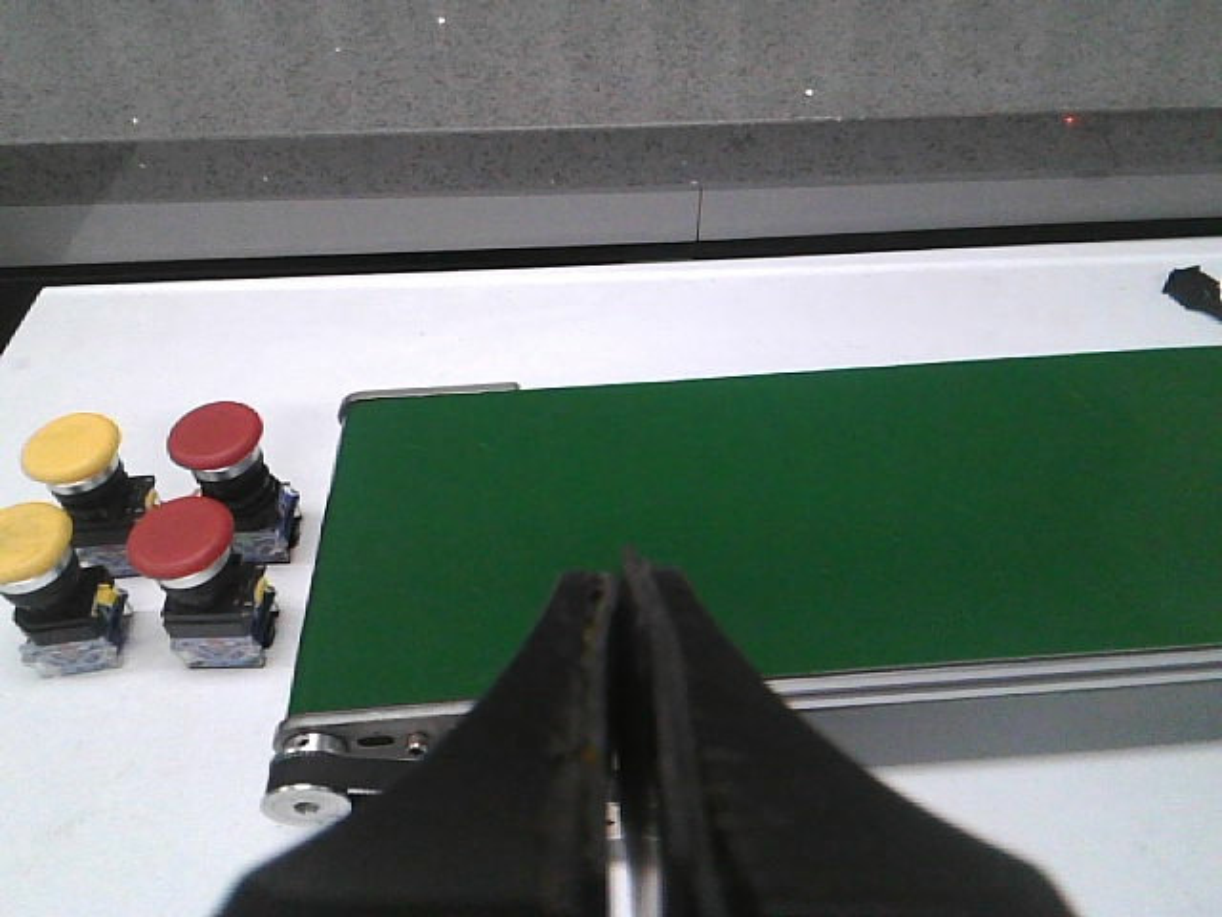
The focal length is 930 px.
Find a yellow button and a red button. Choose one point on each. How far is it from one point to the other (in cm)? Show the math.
Yellow button: at (73, 447), depth ≈ 38.7 cm
Red button: at (218, 434), depth ≈ 39.2 cm
Difference across the image ≈ 5.7 cm
Depth difference = 39.2 - 38.7 = 0.5 cm
Straight-line distance = sqrt(difference across the image^2 + depth difference^2) = sqrt(5.7^2 + 0.5^2) = 5.7 cm
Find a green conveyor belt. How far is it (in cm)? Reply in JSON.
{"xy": [892, 516], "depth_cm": 36.4}
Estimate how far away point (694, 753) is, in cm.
7.4
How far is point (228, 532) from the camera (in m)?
0.356
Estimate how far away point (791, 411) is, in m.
0.405
